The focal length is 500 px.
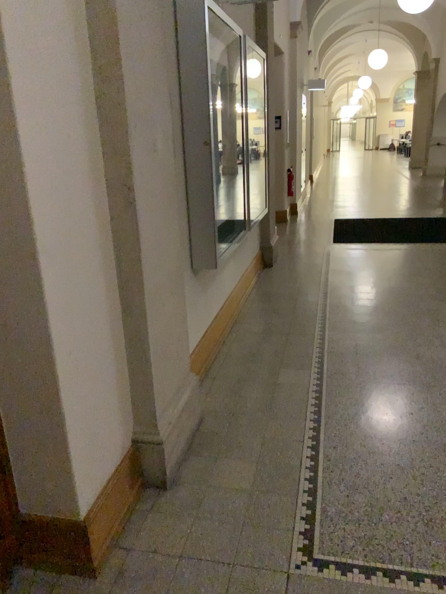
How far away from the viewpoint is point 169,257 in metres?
2.28

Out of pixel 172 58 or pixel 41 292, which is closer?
pixel 41 292

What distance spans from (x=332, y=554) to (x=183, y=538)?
56cm

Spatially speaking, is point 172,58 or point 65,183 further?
point 172,58

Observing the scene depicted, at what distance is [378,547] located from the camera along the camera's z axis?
185 centimetres

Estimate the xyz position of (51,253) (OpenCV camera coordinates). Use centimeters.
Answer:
(-53, -12, 153)

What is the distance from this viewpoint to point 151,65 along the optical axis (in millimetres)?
1984

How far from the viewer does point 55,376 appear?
63.0 inches

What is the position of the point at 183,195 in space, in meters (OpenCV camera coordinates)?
(-0.21, -0.53, 2.74)

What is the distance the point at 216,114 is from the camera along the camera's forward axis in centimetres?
334

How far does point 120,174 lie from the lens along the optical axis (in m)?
1.85

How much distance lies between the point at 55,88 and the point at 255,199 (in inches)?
134

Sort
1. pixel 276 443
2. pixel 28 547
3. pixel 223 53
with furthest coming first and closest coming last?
pixel 223 53 → pixel 276 443 → pixel 28 547

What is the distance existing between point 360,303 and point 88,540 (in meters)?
3.20

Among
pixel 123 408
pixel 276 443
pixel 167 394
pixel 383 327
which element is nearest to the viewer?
pixel 123 408

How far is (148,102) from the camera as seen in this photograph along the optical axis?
196 centimetres

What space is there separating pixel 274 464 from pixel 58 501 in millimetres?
1012

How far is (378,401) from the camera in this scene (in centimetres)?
282

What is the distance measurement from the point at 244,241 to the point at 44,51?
3110 millimetres

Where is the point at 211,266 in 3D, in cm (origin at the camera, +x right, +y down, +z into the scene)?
(-7, -15, 319)

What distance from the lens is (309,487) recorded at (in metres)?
2.18

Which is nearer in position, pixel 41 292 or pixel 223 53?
pixel 41 292

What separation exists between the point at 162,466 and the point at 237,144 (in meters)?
2.60
